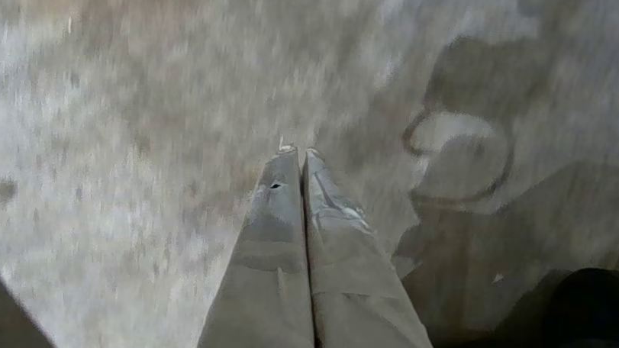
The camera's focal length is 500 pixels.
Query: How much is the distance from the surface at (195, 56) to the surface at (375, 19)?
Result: 16.1 centimetres.
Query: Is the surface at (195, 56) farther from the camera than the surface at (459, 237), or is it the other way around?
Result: The surface at (459, 237).
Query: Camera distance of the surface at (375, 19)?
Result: 44.5 centimetres.
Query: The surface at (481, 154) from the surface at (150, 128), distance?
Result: 30.7 centimetres.
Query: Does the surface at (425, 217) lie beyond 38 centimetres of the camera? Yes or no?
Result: Yes.
